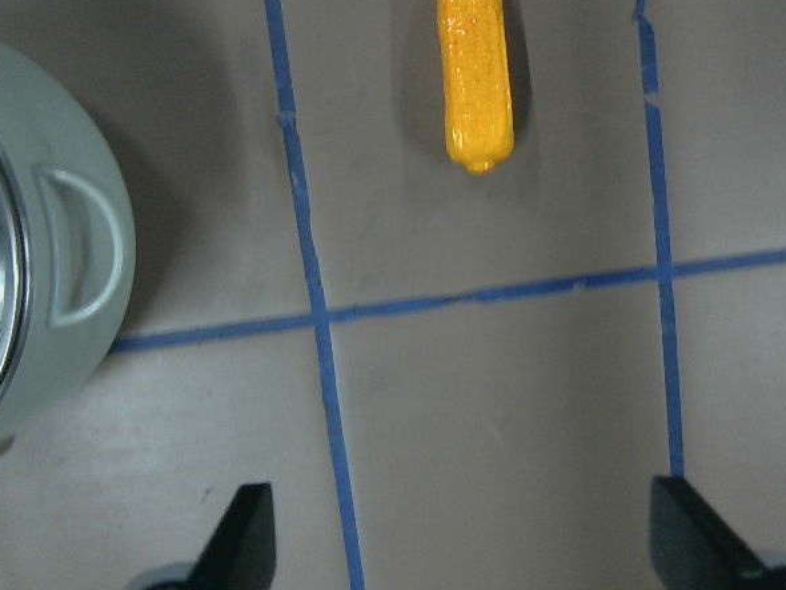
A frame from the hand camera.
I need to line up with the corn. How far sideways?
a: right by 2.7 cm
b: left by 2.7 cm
a
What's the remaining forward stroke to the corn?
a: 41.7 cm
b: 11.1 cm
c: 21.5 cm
c
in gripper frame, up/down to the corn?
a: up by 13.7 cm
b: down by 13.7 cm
a
